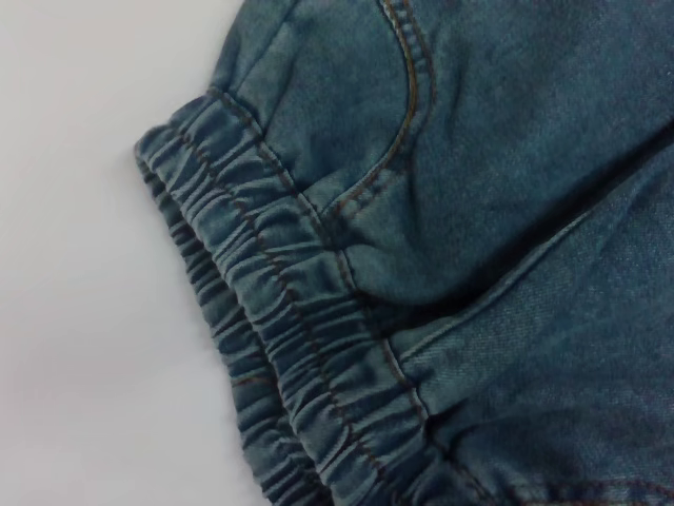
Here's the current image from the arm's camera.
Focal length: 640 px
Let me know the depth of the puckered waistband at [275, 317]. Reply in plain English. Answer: It's roughly 21.7 cm from the lens.
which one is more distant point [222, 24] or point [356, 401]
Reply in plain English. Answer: Point [222, 24], it's more distant.
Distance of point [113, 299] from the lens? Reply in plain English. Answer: That's 23.5 cm.
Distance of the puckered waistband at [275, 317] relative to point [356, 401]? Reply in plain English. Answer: That's roughly 3.9 cm.
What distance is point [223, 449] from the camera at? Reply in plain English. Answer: I'd estimate 22.3 cm.
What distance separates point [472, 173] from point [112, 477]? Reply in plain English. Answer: Approximately 16.5 cm.
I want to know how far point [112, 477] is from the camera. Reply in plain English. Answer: Maybe 22.5 cm.
